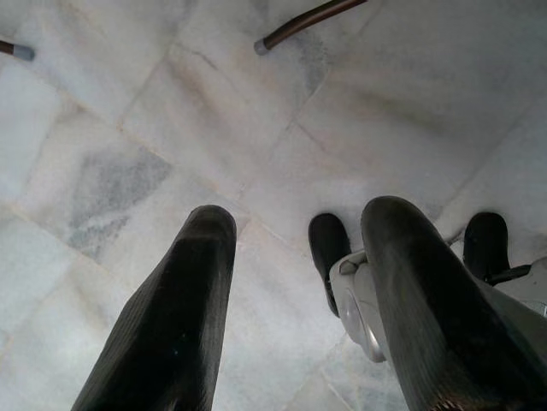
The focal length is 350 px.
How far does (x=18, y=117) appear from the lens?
0.699 metres

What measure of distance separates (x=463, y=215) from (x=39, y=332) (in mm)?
866

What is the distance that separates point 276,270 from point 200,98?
36.0 cm

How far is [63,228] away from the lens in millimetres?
694

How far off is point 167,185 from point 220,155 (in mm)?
120

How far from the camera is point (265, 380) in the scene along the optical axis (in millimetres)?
666

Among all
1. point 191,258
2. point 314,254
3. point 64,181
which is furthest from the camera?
point 64,181

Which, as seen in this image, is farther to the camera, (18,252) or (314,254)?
(18,252)

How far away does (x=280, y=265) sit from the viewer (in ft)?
2.171

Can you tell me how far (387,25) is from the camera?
0.642m

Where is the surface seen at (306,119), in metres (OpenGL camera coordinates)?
(0.058, 0.159, -0.655)

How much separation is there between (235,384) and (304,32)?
0.690 metres

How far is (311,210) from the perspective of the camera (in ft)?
2.151

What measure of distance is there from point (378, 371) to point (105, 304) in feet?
1.795

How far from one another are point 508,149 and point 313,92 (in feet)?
1.220

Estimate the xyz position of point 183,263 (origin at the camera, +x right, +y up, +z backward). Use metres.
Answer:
(-0.019, -0.012, -0.070)

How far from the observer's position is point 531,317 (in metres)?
0.080

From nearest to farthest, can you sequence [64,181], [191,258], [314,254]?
1. [191,258]
2. [314,254]
3. [64,181]

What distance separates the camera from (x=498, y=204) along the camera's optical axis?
63.1cm

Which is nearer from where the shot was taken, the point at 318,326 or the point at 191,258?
the point at 191,258

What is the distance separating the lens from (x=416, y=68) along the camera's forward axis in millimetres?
640

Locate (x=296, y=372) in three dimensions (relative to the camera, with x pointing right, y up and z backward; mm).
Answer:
(39, -323, -661)

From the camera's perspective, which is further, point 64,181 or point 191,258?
point 64,181
